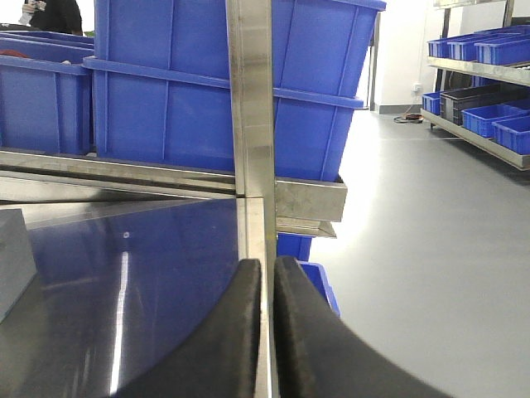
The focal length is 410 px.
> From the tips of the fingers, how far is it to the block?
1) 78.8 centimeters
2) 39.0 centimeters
2
